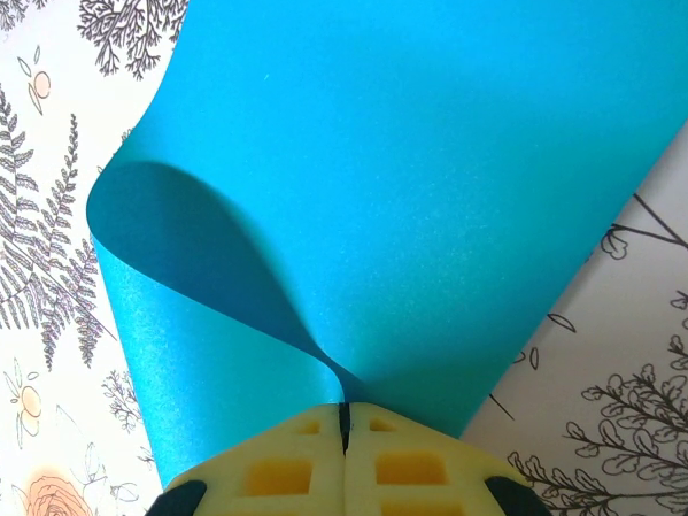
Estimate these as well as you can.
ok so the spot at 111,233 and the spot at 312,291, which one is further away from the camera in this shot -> That's the spot at 111,233.
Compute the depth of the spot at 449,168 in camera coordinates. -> Somewhere near 7.9 centimeters.
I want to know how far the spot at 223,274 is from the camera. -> Estimated at 10.3 centimeters.
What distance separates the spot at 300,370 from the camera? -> Close to 9.7 centimeters.
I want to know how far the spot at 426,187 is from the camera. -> About 8.2 centimeters.
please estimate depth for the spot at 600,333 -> Somewhere near 7.4 centimeters.
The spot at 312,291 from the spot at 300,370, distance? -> Around 1.8 centimeters, point to point.
